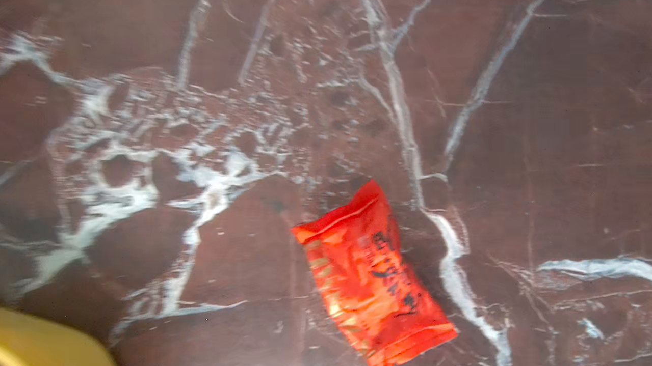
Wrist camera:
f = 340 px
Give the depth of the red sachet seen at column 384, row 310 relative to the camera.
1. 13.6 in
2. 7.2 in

2

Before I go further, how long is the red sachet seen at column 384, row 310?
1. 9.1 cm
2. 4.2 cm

1

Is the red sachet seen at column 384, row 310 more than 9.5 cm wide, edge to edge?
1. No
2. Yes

1

